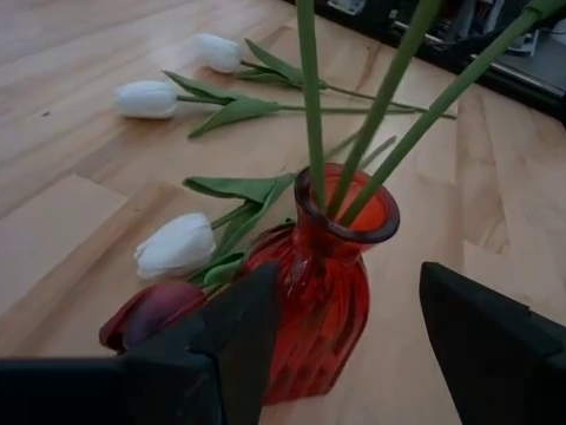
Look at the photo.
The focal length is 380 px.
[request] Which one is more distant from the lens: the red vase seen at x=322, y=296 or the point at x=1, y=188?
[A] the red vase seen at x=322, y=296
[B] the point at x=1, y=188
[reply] [B] the point at x=1, y=188
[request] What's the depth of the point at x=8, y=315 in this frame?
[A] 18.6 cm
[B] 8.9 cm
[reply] [A] 18.6 cm
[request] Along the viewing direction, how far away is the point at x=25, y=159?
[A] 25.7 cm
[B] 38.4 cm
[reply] [A] 25.7 cm
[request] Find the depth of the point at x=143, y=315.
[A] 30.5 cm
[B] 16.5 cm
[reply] [B] 16.5 cm
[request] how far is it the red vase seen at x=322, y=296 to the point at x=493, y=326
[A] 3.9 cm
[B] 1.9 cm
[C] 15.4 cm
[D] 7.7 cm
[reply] [D] 7.7 cm
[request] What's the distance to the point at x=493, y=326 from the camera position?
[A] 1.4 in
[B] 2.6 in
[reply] [B] 2.6 in
